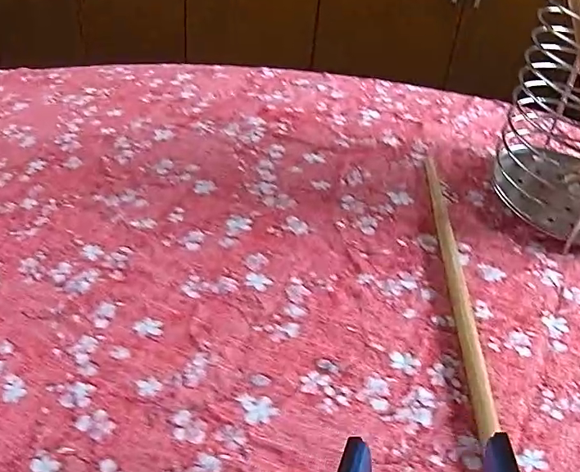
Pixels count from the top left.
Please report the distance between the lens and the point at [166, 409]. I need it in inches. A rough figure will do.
Around 6 in
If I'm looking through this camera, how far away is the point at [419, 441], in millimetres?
Around 146 mm
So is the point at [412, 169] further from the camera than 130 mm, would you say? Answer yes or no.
Yes
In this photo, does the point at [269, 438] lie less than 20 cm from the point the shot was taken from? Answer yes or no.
Yes
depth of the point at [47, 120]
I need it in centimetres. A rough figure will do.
Around 32 cm
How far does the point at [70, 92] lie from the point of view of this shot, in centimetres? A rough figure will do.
Around 35 cm
